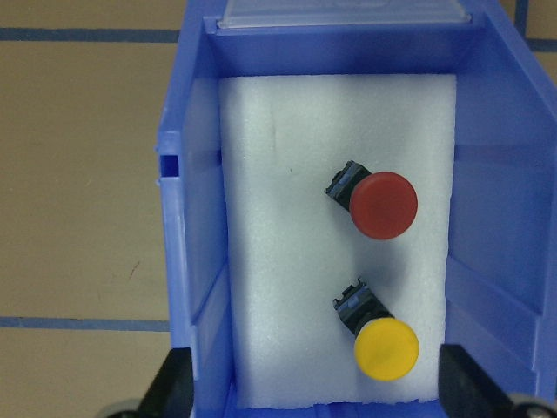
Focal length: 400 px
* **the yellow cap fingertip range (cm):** 9.4
